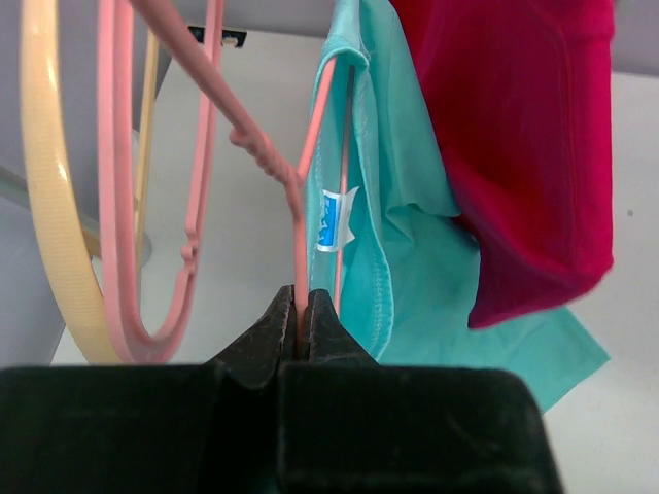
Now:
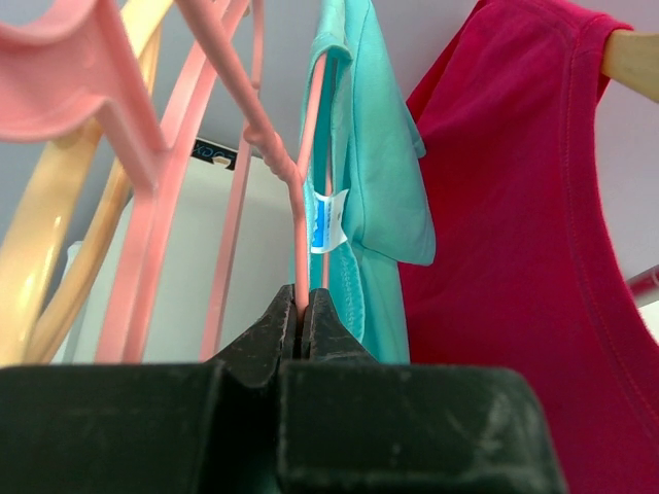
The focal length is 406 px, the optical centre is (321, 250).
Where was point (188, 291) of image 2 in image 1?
[223, 156]
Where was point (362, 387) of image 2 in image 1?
on the gripper
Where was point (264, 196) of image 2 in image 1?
[273, 64]
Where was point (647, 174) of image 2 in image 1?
out of view
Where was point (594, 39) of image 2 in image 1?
out of view
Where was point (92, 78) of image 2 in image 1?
out of view
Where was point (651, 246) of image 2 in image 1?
out of view
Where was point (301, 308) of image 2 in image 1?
on the gripper
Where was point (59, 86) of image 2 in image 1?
out of view
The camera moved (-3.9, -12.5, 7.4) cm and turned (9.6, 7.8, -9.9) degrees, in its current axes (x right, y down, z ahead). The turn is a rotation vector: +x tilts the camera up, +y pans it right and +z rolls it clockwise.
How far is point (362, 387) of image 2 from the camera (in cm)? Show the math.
In image 1: it moves with the camera, so can't triangulate
Depth by eye ≈ 3.4 cm
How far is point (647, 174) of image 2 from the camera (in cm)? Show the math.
In image 1: out of view, so can't triangulate
Depth by eye ≈ 43.5 cm
